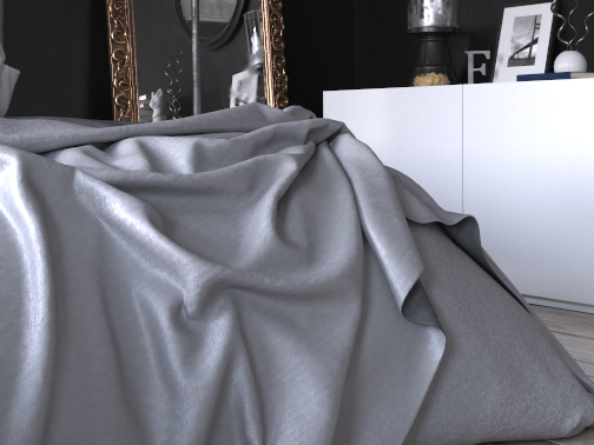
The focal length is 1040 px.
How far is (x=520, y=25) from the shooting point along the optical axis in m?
4.79

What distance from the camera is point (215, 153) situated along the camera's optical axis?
227 centimetres

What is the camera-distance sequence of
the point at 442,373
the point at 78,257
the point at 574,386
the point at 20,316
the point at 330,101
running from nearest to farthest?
1. the point at 20,316
2. the point at 78,257
3. the point at 442,373
4. the point at 574,386
5. the point at 330,101

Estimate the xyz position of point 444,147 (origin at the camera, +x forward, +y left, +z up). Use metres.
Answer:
(4.39, -0.63, 0.32)

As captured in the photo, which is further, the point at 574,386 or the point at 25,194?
the point at 574,386

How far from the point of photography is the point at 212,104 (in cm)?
511

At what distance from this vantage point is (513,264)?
4138 mm

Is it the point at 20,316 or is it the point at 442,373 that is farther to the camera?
the point at 442,373

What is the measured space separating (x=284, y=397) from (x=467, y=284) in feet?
1.94

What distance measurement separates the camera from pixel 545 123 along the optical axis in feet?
13.0

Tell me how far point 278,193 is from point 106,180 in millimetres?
356

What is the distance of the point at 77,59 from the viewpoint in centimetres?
482

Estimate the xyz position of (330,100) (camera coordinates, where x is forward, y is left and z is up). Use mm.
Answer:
(4979, -161, 585)

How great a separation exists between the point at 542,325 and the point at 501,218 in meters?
1.61

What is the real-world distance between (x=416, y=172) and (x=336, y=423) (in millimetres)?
2665

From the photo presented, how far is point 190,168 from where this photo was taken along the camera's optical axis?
220cm

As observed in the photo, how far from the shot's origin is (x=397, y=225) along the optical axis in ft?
7.39

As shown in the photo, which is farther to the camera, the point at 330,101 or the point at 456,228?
the point at 330,101

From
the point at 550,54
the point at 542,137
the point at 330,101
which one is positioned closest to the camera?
the point at 542,137

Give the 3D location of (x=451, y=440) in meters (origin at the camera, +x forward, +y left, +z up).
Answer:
(2.24, -0.33, -0.46)

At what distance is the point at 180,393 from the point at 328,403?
0.29 metres

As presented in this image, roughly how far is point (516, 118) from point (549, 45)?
73 centimetres

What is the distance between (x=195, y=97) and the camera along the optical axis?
4.43 metres
